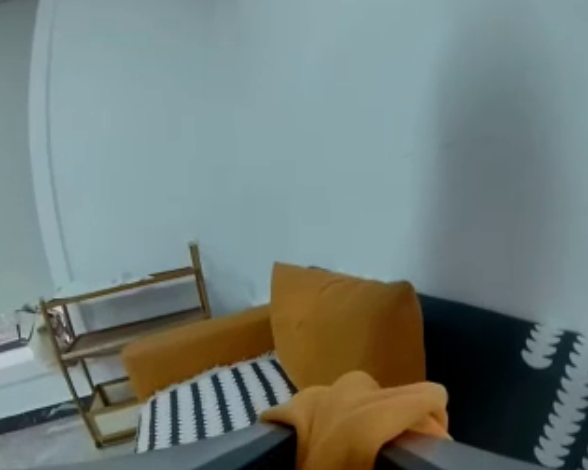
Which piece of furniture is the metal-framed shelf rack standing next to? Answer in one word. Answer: Sofa
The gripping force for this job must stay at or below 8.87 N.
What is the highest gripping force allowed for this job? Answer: 8.87 N
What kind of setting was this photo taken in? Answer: Indoors, a room with a sofa
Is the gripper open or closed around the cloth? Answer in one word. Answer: Closed
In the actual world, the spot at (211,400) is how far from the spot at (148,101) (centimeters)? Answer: Around 138.2 centimeters, point to point.
